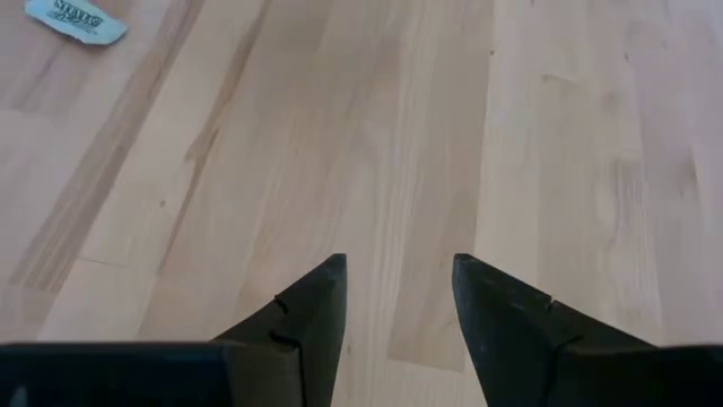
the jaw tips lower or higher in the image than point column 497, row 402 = higher
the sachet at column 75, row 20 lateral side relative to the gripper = left
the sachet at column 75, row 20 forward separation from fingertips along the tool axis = 18 cm
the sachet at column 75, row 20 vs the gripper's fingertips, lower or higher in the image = higher
